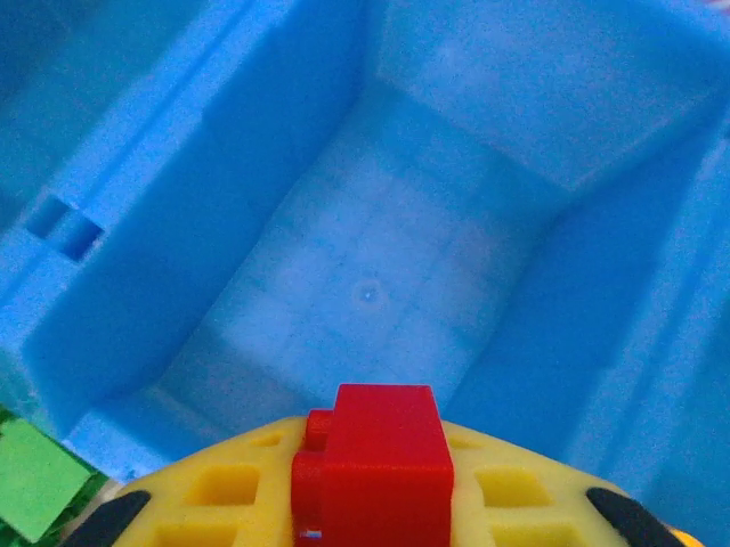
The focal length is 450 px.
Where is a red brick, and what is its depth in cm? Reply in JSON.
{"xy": [371, 450], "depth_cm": 6.9}
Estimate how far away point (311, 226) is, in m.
0.23
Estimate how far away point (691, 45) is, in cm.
14.6
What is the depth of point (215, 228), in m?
0.17
